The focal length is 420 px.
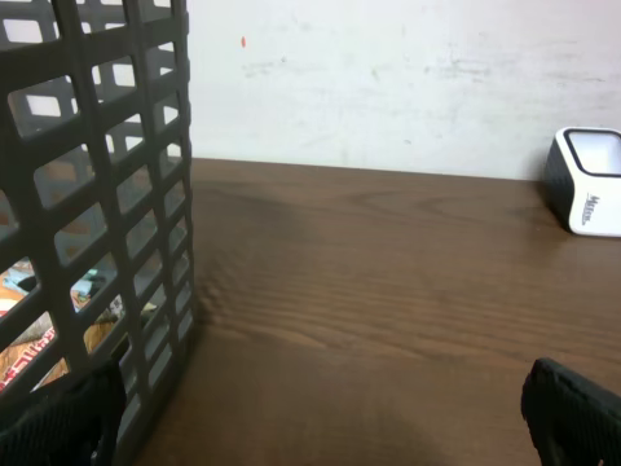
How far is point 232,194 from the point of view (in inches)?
21.02

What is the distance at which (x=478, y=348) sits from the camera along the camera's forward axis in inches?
12.47

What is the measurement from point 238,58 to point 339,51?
134mm

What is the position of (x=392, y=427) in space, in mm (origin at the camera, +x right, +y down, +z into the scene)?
(52, 122, 261)

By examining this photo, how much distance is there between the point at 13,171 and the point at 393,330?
0.277 meters

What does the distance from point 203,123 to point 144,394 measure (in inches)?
17.74

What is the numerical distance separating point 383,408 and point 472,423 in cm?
5.7

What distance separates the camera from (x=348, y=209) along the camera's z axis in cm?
50.3

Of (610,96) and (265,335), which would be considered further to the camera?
(610,96)

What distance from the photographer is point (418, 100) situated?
1.796 ft

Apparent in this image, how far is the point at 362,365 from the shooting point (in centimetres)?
30.3

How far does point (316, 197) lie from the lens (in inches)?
20.81

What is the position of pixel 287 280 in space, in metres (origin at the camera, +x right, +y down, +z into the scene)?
(-0.021, 0.043, 0.387)

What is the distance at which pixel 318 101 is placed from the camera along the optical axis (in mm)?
569

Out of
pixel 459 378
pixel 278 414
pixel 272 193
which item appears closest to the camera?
pixel 278 414

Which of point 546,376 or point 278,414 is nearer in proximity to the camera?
point 546,376

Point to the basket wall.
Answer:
(47, 194)

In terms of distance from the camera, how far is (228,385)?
288mm
